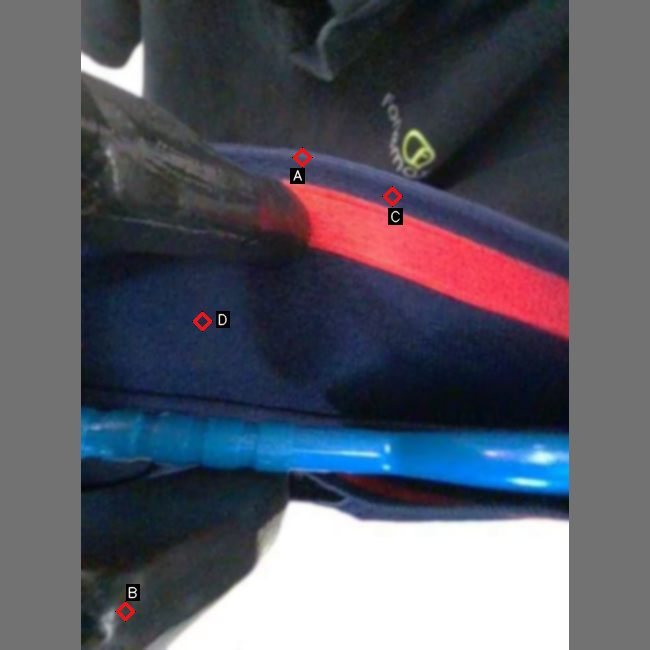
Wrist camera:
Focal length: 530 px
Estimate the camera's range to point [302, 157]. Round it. About 11 centimetres
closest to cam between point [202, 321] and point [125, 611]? Point [125, 611]
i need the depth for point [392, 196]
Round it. About 10 centimetres
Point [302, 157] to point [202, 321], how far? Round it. About 4 centimetres
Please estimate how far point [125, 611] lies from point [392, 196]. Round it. About 8 centimetres
